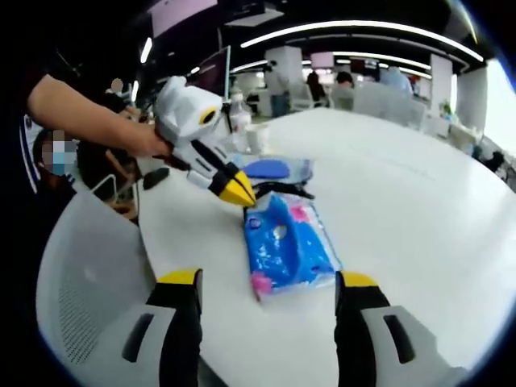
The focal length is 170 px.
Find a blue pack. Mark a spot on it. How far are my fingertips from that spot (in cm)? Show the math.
Where the fingertips would meet: pixel (279, 265), depth ≈ 12.8 cm
Blue pack: pixel (291, 251), depth ≈ 17.5 cm
Forward = object depth - fingertip depth = 17.5 - 12.8 = 4.7 cm
Right of the fingertips ≈ 1.7 cm
Down from the fingertips ≈ 0.5 cm
Distance = √(forward² + right² + down²) = √(4.7² + 1.7² + 0.5²) = 5.0 cm
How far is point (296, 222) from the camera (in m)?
0.201
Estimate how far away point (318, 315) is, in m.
0.145
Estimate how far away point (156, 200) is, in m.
0.361
